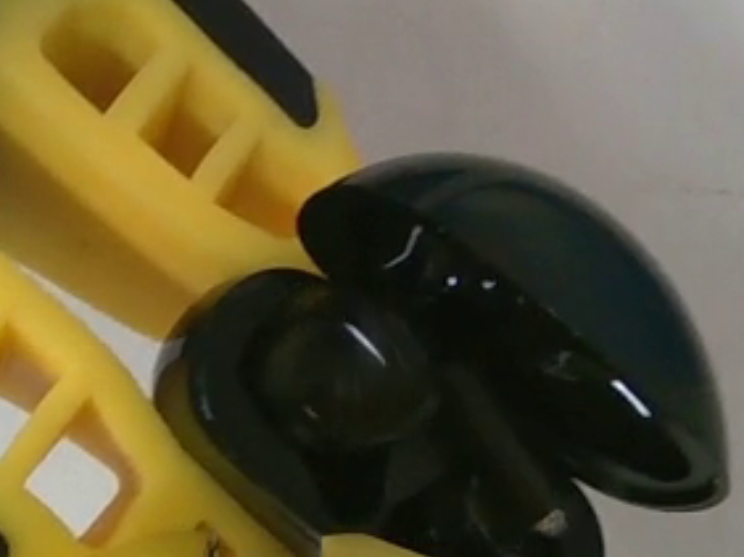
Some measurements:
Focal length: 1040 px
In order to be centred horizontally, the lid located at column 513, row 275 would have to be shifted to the left.
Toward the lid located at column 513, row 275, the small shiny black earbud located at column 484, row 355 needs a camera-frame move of 0.0 inches right, 0.3 inches up and 0.3 inches back.
